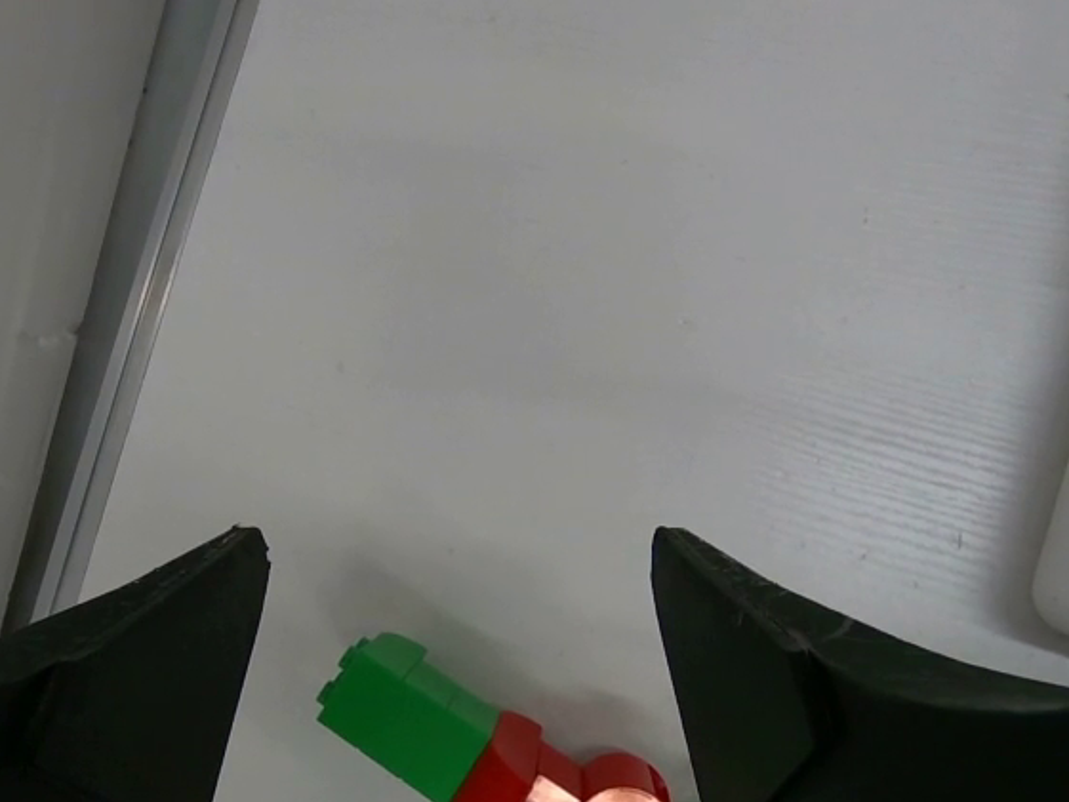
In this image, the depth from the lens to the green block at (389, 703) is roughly 11in.
